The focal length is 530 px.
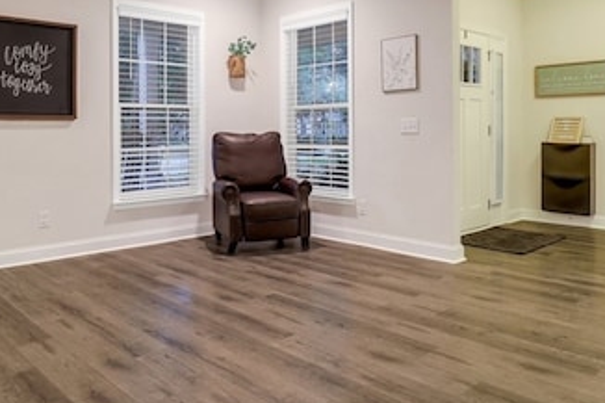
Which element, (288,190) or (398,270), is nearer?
(398,270)

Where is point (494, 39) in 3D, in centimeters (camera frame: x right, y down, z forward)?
(217, -186, 603)

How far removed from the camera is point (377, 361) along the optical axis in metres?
2.66

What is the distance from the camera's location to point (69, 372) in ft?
8.08

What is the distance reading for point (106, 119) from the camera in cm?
471

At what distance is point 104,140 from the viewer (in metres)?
4.72

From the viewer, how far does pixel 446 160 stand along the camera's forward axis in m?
4.50

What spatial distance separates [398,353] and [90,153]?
326 centimetres

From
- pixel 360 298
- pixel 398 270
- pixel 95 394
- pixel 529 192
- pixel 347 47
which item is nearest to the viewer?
pixel 95 394

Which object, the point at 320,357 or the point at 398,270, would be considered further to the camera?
the point at 398,270

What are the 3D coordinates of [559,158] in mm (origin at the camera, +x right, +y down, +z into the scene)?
(2892, -518, 6213)

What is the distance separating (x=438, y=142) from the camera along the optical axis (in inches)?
179

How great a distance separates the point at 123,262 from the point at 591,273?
144 inches

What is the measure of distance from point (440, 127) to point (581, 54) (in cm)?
269

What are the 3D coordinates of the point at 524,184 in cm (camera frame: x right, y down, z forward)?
(266, -24, 664)

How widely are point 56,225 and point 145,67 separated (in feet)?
5.52

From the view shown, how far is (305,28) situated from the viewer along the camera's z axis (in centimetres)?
549

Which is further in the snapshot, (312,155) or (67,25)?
(312,155)

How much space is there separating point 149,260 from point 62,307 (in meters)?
1.21

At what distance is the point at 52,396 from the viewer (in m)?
2.25

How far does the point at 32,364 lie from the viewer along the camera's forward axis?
8.28ft

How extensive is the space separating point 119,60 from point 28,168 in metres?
1.28

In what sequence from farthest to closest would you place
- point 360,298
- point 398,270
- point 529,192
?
point 529,192
point 398,270
point 360,298
